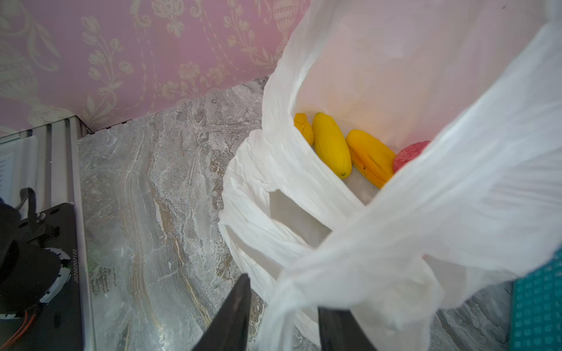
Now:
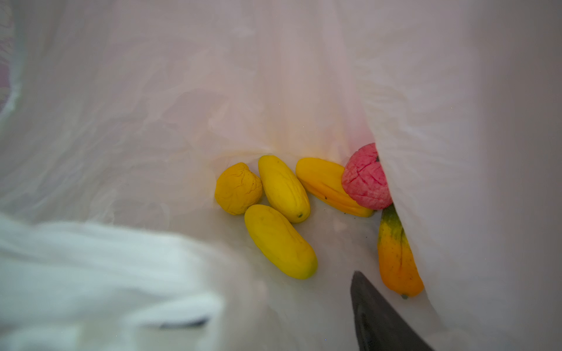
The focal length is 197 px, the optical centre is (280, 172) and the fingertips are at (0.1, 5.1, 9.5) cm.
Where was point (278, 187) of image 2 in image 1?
[333, 145]
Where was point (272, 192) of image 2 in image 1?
[326, 147]
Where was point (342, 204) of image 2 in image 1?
[377, 177]
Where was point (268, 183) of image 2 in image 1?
[324, 139]
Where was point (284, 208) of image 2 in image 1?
[332, 163]
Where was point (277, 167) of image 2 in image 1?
[334, 129]
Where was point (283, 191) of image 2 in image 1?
[336, 150]
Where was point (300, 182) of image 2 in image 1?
[348, 148]
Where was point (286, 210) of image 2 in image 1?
[334, 165]
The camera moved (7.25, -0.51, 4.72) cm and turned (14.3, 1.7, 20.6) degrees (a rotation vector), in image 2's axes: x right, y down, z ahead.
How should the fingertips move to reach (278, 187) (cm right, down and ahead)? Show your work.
In image 1: (333, 145)
Lens distortion: small
With the camera's turn undone = (333, 145) rotated by (-14.3, -1.7, -20.6) degrees = (322, 178)
Disparity in x = 322 - 278 = 44 px
Pixels from centre = 322 - 280 = 42 px
Depth = (focal length × move right - pixels from centre × move ahead) / disparity = (197 × 7.25 - 42 × 4.72) / 44 = (1428.25 - 198.24) / 44 = 1230.01 / 44 = 28.0 cm
Right of the camera ≈ -0.4 cm
Down from the camera ≈ 1.9 cm
From the fingertips = (right, down, depth) - fingertips = (-0.4, 1.9, 28.0) - (0.1, 5.1, 9.5) = (-0.5, -3.2, 18.5) cm
Between the fingers? no
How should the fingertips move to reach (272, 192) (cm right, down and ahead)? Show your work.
In image 1: (326, 147)
Lens distortion: small
With the camera's turn undone = (326, 147) rotated by (-14.3, -1.7, -20.6) degrees = (317, 182)
Disparity in x = 317 - 272 = 45 px
Pixels from centre = 317 - 280 = 37 px
Depth = (focal length × move right - pixels from centre × move ahead) / disparity = (197 × 7.25 - 37 × 4.72) / 45 = (1428.25 - 174.64) / 45 = 1253.61 / 45 = 27.9 cm
Right of the camera = (x - centre x) × depth / focal length = (272 - 280) × 27.9 / 197 = -1.1 cm
Down from the camera = (y - centre y) × depth / focal length = (192 - 172) × 27.9 / 197 = 2.8 cm
From the fingertips = (right, down, depth) - fingertips = (-1.1, 2.8, 27.9) - (0.1, 5.1, 9.5) = (-1.2, -2.3, 18.4) cm
Between the fingers? no
